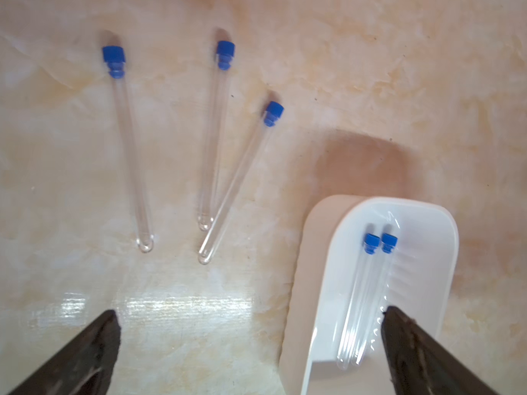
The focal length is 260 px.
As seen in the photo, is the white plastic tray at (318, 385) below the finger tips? yes
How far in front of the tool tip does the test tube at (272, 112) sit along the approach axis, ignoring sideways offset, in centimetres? ~18.2 cm
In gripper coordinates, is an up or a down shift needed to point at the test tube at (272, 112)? up
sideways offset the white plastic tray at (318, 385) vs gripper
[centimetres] 9.0 cm to the right
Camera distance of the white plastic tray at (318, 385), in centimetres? ~32.0 cm
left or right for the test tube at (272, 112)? right
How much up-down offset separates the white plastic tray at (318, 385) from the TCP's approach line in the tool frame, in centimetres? 27.6 cm down
